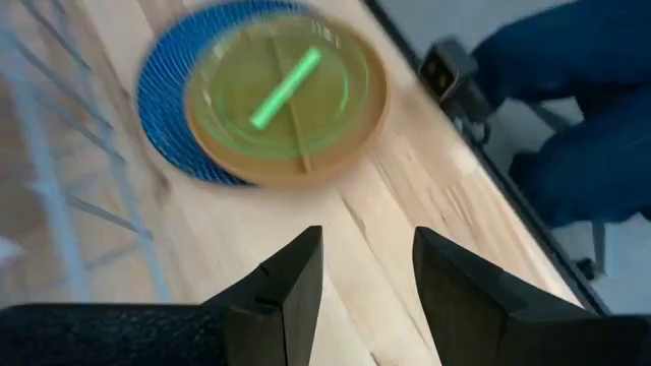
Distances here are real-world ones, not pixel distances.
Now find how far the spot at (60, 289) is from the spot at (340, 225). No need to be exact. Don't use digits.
two hundred forty millimetres
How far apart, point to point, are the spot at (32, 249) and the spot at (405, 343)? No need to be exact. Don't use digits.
three hundred twenty-six millimetres
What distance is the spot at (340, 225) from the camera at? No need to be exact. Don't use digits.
three hundred four millimetres
